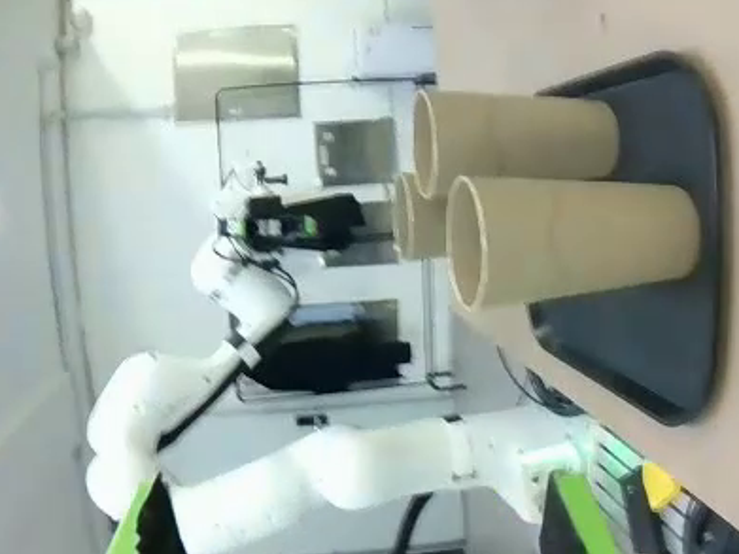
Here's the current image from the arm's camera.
The camera's distance to point (x=352, y=407) comes out to 4.4 m.
In this photo, of point (x=670, y=396) and point (x=462, y=379), the one closer to the camera is point (x=670, y=396).
Point (x=386, y=305) lies at roughly 4.4 m from the camera.
The picture puts point (x=72, y=488) at a depth of 3.9 m.
Relative to the camera, point (x=199, y=72) sits at a depth of 4.2 m.
